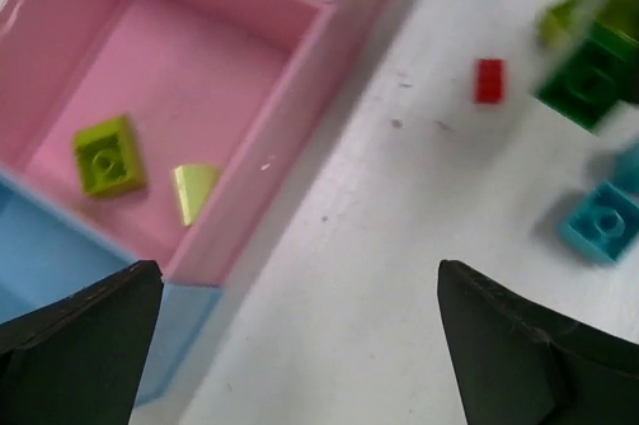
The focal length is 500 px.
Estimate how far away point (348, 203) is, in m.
0.290
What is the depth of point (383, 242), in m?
0.283
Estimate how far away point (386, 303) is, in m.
0.277
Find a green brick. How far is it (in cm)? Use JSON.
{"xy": [109, 165], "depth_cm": 30.0}
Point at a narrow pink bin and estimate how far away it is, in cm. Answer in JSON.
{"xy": [131, 17], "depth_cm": 33.0}
